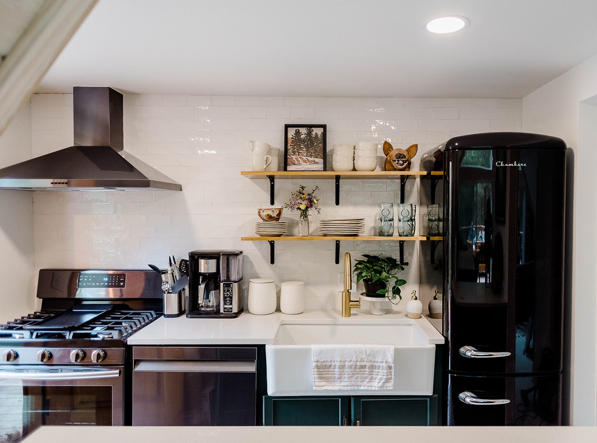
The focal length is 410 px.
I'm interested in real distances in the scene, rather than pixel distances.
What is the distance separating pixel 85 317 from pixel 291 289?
4.09 feet

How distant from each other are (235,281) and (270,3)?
62.6 inches

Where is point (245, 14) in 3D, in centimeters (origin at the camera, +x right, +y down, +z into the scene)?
(-21, -81, 160)

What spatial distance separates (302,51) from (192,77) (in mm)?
726

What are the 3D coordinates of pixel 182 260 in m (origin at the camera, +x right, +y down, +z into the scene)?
(-0.75, 0.25, 2.65)

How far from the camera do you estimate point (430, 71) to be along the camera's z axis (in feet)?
7.35

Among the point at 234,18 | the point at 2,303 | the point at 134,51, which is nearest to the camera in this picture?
the point at 234,18

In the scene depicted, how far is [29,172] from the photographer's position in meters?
2.25

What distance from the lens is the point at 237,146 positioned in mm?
2744

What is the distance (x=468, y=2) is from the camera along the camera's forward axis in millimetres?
1500

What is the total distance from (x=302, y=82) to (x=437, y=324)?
162cm

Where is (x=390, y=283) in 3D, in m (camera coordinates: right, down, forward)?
(0.62, 0.42, 2.76)

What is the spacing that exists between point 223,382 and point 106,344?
619 mm

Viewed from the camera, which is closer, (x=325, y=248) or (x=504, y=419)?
(x=504, y=419)

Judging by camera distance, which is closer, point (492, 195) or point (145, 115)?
point (492, 195)

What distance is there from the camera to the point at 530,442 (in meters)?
0.85

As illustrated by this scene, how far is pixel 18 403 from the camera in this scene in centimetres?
205

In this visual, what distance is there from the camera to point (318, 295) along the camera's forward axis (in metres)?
2.79

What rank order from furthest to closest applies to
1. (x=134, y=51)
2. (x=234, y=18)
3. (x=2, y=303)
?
1. (x=2, y=303)
2. (x=134, y=51)
3. (x=234, y=18)

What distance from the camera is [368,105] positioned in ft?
9.00

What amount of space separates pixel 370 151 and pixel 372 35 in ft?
2.70

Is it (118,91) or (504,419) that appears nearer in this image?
(504,419)

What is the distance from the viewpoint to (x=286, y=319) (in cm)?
252
